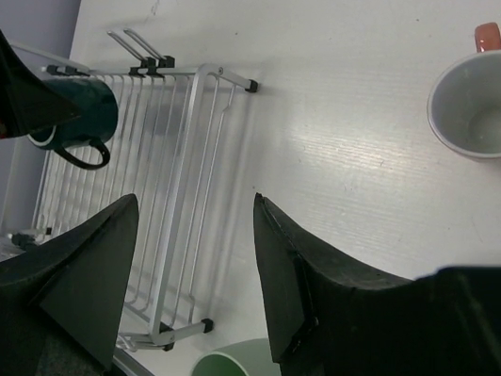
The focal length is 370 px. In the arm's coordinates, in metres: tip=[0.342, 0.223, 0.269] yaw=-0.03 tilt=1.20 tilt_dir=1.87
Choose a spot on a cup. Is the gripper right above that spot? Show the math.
Cup: at (244, 363)
Going straight down, the gripper lands at: (384, 220)
Error right in the image: about -0.091 m
Error up in the image: about -0.115 m
Image right, in the arm's axes = (cos(yaw), sin(yaw)) = (cos(-0.03), sin(-0.03)) = (1.000, -0.030)
Image up, in the arm's axes = (-sin(yaw), cos(yaw)) = (0.030, 1.000)
Move = error right * image right + error up * image up = -0.091 * (1.000, -0.030) + (-0.115) * (0.030, 1.000) = (-0.094, -0.112) m
New position = tip + move = (0.342, 0.223) + (-0.094, -0.112) = (0.248, 0.111) m
Distance to move = sqrt((-0.094)^2 + (-0.112)^2) = 0.146 m
Lined up (within 0.02 m)? 0.146 >= 0.02, so no
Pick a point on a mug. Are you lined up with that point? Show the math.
Mug: at (91, 129)
Going straight down, the gripper lands at: (384, 220)
Error right in the image: about -0.287 m
Error up in the image: about 0.112 m
Image right, in the arm's axes = (cos(yaw), sin(yaw)) = (cos(-0.03), sin(-0.03)) = (1.000, -0.030)
Image up, in the arm's axes = (-sin(yaw), cos(yaw)) = (0.030, 1.000)
Move = error right * image right + error up * image up = -0.287 * (1.000, -0.030) + 0.112 * (0.030, 1.000) = (-0.284, 0.121) m
New position = tip + move = (0.342, 0.223) + (-0.284, 0.121) = (0.058, 0.344) m
Distance to move = sqrt((-0.284)^2 + 0.121^2) = 0.309 m
Lined up (within 0.02 m)? 0.309 >= 0.02, so no
